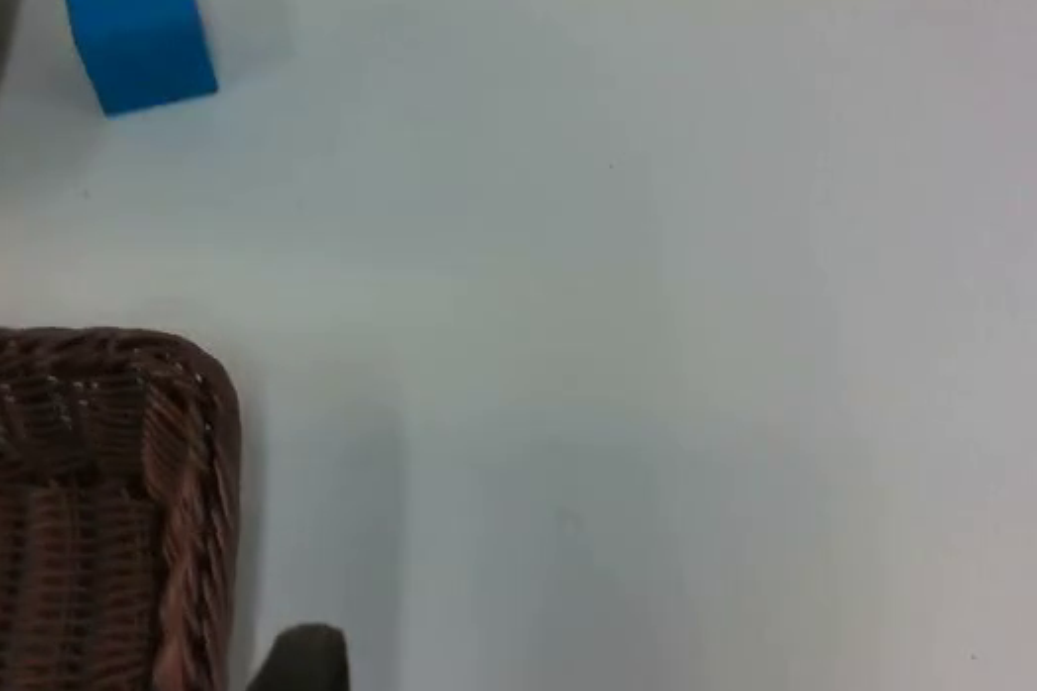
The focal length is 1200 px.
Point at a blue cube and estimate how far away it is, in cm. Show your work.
Pixel: (137, 30)
Edges: (73, 38), (196, 6)
Size in pixels = √((196 - 73)² + (38 - 6)²) = 127 px
Real size ≈ 4.9 cm
Depth = focal length · real size / size in pixels = 1200 · 4.9 / 127 = 46.3 cm
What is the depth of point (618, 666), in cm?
39.8
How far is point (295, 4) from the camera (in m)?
0.536
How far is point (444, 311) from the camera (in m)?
0.461
